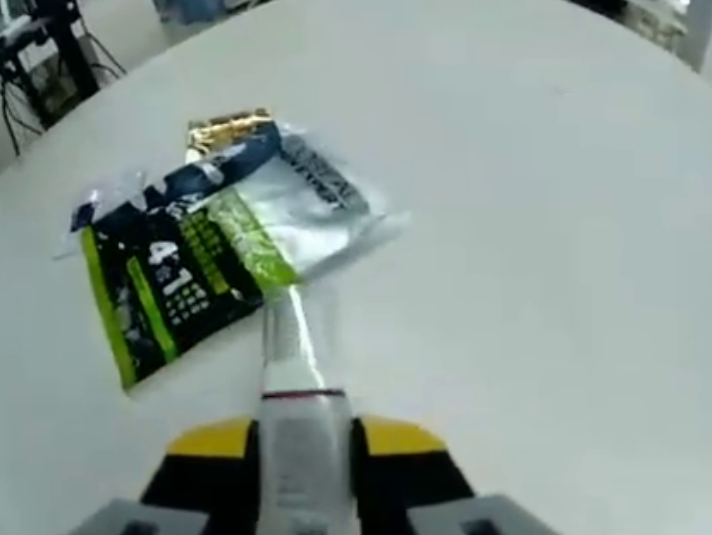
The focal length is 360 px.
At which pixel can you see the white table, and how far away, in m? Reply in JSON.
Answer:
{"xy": [587, 227], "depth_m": 0.176}

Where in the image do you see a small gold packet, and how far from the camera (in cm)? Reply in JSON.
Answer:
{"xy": [226, 124], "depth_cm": 22.9}

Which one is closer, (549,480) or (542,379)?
(549,480)

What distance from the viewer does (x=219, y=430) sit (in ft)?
0.30

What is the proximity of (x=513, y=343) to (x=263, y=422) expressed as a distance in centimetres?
10.5

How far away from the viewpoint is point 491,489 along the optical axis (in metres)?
0.11

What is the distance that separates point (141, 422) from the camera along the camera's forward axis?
0.12 meters

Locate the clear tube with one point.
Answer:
[303, 511]

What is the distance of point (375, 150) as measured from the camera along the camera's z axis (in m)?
0.21

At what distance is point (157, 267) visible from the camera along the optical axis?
16.1 centimetres

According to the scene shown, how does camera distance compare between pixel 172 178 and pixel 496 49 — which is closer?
pixel 172 178

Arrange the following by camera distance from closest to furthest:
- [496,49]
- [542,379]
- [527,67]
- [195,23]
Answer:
1. [542,379]
2. [527,67]
3. [496,49]
4. [195,23]

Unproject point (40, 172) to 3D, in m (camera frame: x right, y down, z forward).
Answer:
(-0.281, -0.086, 0.224)

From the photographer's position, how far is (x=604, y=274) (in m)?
0.16

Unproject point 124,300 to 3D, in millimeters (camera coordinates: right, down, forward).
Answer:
(-114, 17, 152)

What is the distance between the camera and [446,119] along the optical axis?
0.23 meters

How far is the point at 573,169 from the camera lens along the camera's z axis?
0.20m

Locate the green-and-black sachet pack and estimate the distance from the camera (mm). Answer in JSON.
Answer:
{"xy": [212, 255], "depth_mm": 165}

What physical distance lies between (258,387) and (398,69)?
10.57 inches

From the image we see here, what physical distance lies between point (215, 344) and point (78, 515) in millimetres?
107

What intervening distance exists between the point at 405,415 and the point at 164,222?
0.511ft
